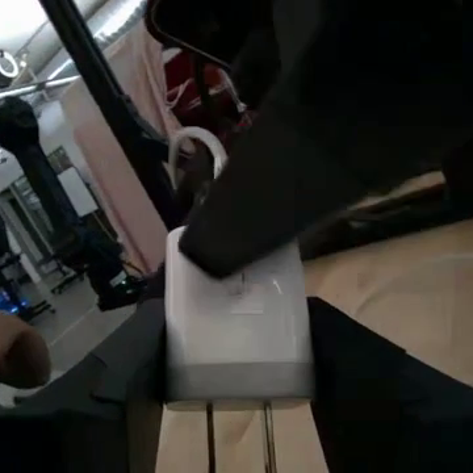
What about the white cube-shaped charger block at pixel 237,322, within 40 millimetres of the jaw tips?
yes

